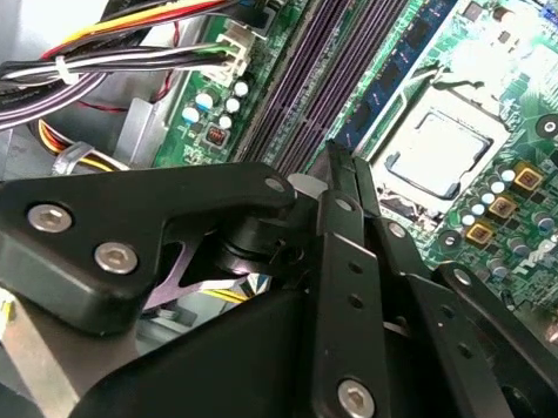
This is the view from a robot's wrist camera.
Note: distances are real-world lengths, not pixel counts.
**Question:** How far is pixel x=516, y=389 away from pixel x=267, y=2?
**Answer:** Approximately 155 mm.

**Question:** Pixel x=478, y=14 is how far from the camera?
**Answer:** That's 185 mm.

**Question:** Depth order question: does pixel x=264, y=85 come after pixel x=88, y=42 going away from the camera? (Y/N)
**Answer:** Y

**Question:** How far off is pixel x=244, y=153 from whoever took this picture?
**Answer:** Depth: 224 mm.

